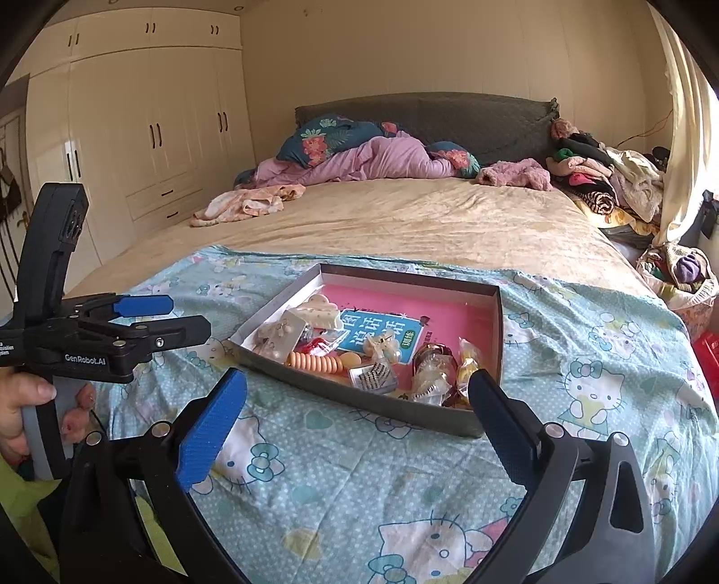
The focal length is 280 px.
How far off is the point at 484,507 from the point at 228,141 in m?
3.072

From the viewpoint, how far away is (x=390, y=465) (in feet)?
0.683

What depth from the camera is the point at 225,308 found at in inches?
16.81

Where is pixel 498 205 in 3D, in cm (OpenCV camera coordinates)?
(51.5, -32.6, 87.4)

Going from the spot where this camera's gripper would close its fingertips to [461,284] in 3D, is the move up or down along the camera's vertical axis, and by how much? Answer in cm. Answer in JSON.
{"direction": "up", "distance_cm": 5.2}

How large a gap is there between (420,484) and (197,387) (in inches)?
10.83

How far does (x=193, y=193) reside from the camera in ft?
6.787

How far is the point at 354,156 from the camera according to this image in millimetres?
1417

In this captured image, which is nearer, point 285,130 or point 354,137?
point 354,137

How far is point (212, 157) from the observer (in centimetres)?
215.3

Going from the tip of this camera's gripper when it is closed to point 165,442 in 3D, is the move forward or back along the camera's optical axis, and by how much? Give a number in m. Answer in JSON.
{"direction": "back", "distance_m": 0.070}

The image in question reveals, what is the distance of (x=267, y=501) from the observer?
0.581 feet

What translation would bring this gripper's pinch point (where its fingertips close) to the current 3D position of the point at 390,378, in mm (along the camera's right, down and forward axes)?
(32, 46, 135)

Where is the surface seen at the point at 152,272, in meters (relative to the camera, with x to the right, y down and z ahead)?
(-0.605, -0.067, 0.648)

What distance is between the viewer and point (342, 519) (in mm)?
167

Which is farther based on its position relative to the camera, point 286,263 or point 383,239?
point 383,239

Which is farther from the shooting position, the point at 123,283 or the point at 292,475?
the point at 123,283

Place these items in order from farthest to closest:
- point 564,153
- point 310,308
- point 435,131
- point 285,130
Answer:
point 285,130
point 435,131
point 564,153
point 310,308

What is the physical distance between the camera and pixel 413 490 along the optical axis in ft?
0.607

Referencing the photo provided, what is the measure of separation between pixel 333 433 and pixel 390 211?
723 millimetres

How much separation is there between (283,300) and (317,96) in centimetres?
247.1

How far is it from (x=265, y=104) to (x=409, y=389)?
302.9 cm

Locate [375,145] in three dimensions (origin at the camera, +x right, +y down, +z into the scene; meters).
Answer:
(0.105, -0.842, 1.389)

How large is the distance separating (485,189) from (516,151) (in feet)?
2.672

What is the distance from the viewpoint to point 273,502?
0.177 meters

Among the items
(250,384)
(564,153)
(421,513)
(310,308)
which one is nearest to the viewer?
(421,513)

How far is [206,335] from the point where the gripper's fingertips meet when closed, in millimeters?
100
